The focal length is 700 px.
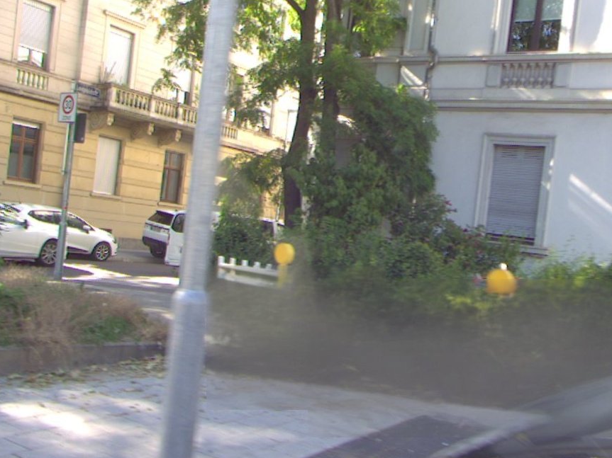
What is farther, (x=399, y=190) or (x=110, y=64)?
(x=110, y=64)

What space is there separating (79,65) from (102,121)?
208 centimetres

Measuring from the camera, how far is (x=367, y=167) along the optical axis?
39.2 ft

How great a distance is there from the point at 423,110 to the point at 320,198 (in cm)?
274

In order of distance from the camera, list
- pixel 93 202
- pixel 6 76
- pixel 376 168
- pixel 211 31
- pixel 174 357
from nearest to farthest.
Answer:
1. pixel 211 31
2. pixel 174 357
3. pixel 376 168
4. pixel 6 76
5. pixel 93 202

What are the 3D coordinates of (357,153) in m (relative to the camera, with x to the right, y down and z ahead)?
(0.99, -1.35, 13.20)

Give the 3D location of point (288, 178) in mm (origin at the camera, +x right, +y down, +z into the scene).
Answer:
(-304, -931, 13587)

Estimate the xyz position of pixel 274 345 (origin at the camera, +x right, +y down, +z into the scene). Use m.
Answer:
(-0.31, 1.13, 7.04)

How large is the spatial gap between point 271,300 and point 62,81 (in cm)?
2110

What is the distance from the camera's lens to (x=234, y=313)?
7617 millimetres

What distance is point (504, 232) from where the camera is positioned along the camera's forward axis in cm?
1324

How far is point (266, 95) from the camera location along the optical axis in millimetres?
12957

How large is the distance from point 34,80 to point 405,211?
17366 millimetres

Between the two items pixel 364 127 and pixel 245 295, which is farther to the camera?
pixel 364 127

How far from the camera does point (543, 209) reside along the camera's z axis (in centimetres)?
1264

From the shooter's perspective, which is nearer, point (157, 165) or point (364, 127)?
point (364, 127)

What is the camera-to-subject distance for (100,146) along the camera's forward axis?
2699cm

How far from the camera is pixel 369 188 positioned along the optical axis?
12.5 meters

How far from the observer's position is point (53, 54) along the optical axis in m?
25.5

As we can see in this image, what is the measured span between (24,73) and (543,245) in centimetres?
1915

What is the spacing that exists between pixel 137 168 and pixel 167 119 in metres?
2.23

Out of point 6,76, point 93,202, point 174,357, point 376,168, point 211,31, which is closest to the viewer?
point 211,31

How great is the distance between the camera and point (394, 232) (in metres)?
12.6
